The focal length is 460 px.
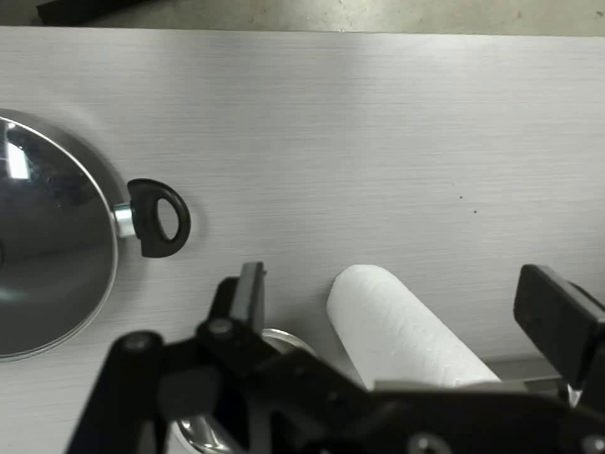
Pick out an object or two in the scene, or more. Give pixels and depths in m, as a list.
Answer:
- lid [43,278]: 0.437 m

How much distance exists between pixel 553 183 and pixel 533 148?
0.202 ft

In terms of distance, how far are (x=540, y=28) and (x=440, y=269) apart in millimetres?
1289

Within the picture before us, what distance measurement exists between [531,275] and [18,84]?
53.7 cm

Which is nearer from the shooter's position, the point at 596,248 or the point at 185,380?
the point at 185,380

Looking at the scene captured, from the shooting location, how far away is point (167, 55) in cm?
51.1

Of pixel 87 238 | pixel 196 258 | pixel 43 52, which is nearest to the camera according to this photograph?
pixel 87 238

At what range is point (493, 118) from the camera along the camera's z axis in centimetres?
59.3

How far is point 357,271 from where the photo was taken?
59.8 cm

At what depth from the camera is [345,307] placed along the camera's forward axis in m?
0.56

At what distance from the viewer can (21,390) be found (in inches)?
23.21

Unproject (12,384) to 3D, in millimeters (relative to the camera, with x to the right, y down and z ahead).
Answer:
(-367, 200, 585)

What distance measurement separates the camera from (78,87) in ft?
1.66

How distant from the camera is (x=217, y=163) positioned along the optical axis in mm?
551

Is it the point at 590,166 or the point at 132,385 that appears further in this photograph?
the point at 590,166

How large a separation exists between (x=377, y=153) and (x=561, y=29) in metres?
1.36

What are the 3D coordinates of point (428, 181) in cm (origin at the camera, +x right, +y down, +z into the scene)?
(16.4, -5.9, 60.2)

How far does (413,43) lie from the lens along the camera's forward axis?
551mm
